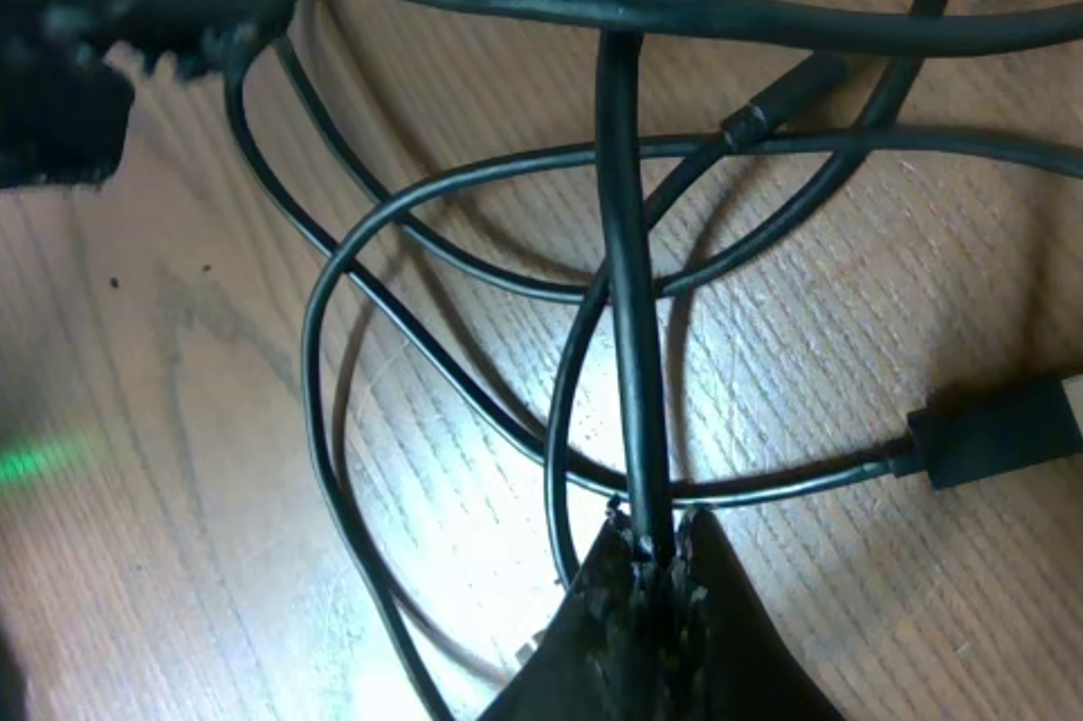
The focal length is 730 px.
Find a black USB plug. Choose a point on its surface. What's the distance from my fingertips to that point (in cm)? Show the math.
Where the fingertips would meet: at (643, 581), depth ≈ 9.5 cm
Black USB plug: at (1023, 427), depth ≈ 13.2 cm
Forward = object depth - fingertip depth = 13.2 - 9.5 = 3.7 cm
Right of the fingertips ≈ 6.9 cm
Down from the fingertips ≈ -1.4 cm
Total distance = √(forward² + right² + down²) = √(3.7² + 6.9² + (-1.4)²) = 8.0 cm
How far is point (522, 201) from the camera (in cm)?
17.6
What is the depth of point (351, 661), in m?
0.21
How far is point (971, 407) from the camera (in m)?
0.14
